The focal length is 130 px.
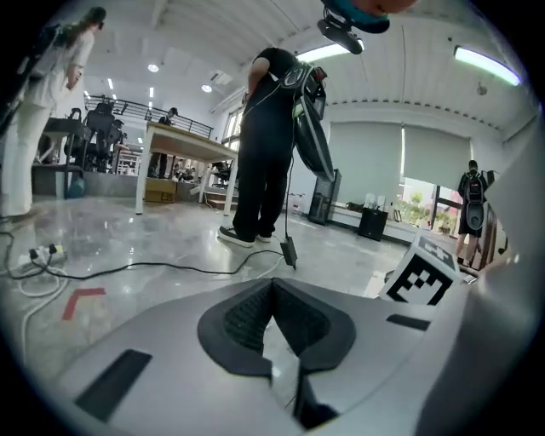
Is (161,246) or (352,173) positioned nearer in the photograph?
(161,246)

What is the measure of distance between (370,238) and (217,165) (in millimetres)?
4494

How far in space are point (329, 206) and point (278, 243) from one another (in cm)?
181.8

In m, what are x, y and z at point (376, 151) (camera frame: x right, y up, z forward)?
(2.357, 1.501, 2.283)

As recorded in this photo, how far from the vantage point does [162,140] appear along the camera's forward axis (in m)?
0.914

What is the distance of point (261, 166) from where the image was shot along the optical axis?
0.662 m

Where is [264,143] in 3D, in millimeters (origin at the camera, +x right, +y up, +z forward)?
(-48, 389, 627)

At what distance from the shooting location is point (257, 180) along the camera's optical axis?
2.211 feet

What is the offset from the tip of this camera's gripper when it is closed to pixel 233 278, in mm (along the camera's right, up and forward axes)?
(-156, -179, 332)

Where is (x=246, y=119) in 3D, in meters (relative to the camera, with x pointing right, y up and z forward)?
(-0.151, 0.549, 0.618)

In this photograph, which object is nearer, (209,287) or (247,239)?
(209,287)

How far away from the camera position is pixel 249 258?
630mm

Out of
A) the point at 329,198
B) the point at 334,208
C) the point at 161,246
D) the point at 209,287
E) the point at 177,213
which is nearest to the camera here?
the point at 209,287

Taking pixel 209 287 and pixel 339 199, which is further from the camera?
pixel 339 199

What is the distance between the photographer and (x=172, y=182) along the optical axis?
144.7 centimetres

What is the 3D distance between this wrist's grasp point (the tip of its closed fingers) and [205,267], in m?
0.475

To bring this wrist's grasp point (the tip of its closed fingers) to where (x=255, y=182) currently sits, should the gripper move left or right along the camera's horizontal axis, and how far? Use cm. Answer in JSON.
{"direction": "left", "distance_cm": 10.6}

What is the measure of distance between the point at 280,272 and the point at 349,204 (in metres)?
2.756

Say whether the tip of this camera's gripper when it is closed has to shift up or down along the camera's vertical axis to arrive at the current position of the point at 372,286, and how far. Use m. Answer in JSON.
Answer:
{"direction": "down", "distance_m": 0.308}

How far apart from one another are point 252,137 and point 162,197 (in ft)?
5.077

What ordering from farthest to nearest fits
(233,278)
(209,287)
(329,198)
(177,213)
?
(329,198)
(177,213)
(233,278)
(209,287)

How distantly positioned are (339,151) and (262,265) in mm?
3358

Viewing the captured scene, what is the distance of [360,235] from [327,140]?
2485 mm

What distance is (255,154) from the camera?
2.096ft

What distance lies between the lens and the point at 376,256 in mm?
1026

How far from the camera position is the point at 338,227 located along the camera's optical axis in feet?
8.309

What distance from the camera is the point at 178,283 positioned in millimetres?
333
